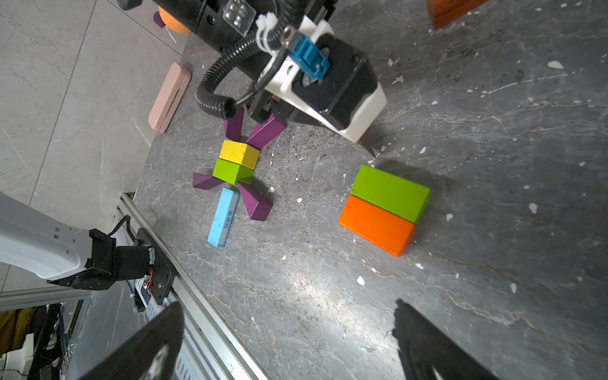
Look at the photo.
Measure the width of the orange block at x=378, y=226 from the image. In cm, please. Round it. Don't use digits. Three centimetres.
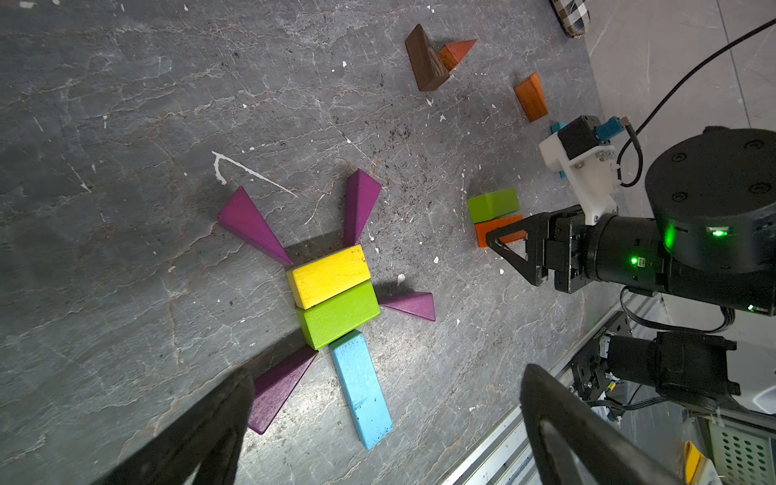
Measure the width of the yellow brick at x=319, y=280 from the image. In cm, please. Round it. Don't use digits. Three centimetres.
